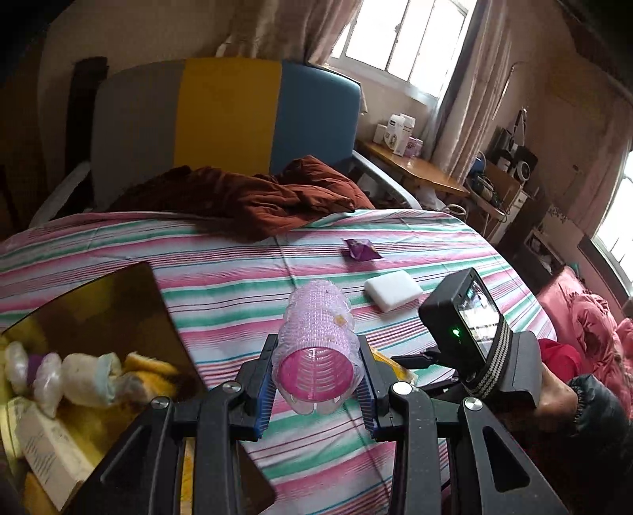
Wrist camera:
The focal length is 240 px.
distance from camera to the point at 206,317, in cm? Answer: roughly 26.8 cm
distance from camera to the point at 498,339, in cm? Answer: roughly 12.5 cm
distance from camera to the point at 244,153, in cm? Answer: roughly 80.3 cm
